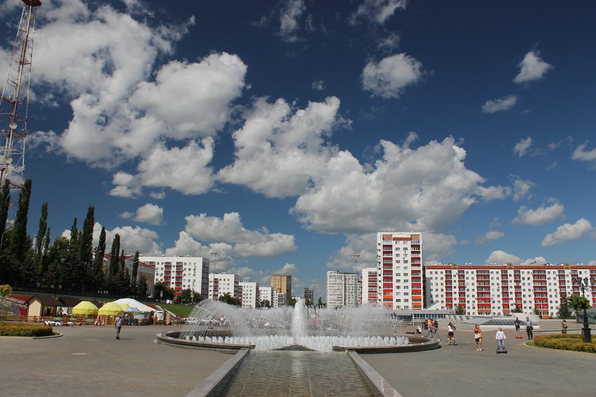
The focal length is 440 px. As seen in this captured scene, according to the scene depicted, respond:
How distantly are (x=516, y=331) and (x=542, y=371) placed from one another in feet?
104

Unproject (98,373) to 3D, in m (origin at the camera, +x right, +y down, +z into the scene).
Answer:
(-5.88, 5.18, 13.01)

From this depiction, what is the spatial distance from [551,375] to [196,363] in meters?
12.4

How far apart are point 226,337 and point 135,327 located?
60.4 ft

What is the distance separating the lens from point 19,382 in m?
11.0

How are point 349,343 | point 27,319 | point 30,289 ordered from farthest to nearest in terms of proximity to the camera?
point 30,289
point 27,319
point 349,343

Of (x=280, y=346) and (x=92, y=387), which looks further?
(x=280, y=346)

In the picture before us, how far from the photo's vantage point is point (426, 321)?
126 feet

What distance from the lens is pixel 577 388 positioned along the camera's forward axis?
12273mm

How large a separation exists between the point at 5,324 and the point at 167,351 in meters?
12.1

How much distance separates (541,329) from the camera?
56031mm

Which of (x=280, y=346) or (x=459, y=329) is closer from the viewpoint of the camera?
(x=280, y=346)

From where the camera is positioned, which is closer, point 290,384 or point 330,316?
point 290,384

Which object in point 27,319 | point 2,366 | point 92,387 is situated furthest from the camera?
point 27,319

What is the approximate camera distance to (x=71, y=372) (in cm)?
1308

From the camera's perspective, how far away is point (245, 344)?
72.6ft

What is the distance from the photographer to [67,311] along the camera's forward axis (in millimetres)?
55438

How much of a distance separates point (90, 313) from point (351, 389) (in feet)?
139

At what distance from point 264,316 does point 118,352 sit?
78.6 ft

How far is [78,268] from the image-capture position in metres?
77.3

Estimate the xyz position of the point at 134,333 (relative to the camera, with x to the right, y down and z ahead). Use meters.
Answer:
(-12.58, 10.40, 33.91)

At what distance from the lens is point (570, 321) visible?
256ft

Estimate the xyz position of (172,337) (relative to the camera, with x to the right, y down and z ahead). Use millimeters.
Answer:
(-7709, 8499, 27016)
